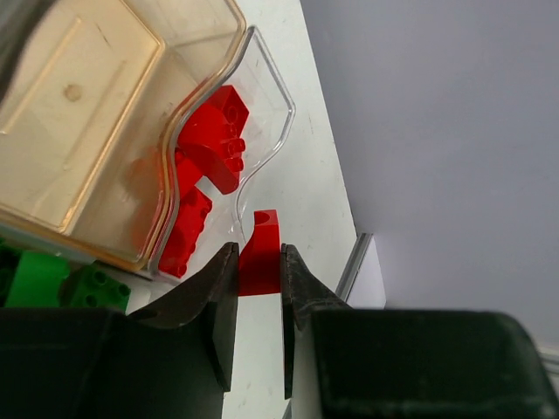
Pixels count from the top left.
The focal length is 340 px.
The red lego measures 16 millimeters across.
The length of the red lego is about 35 millimeters.
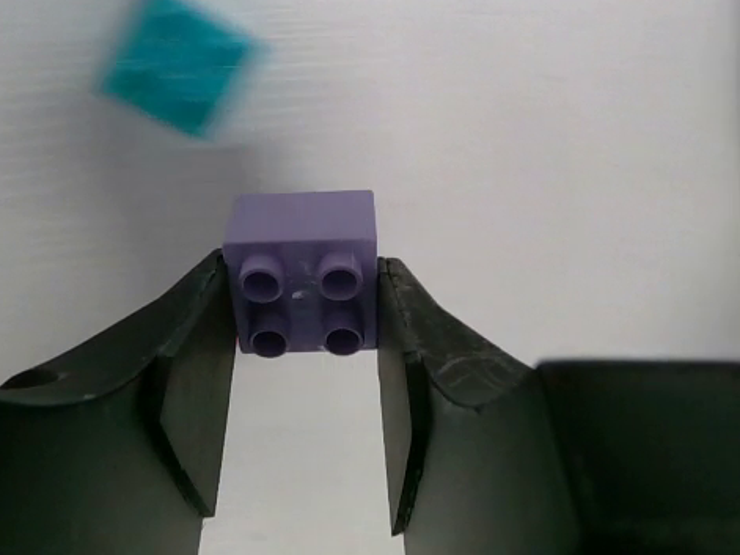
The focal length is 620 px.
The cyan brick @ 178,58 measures 33 millimeters across.
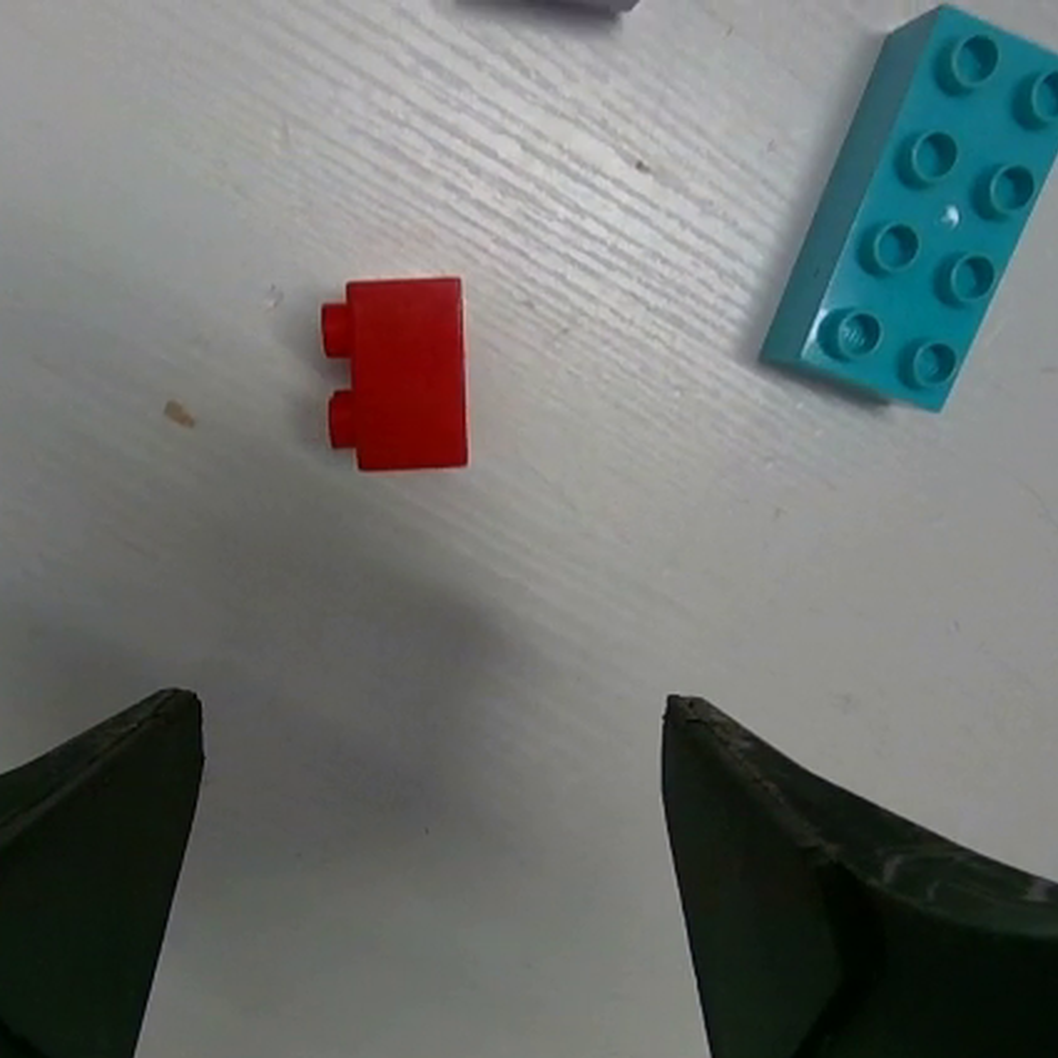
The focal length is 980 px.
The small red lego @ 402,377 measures 20 millimeters across.
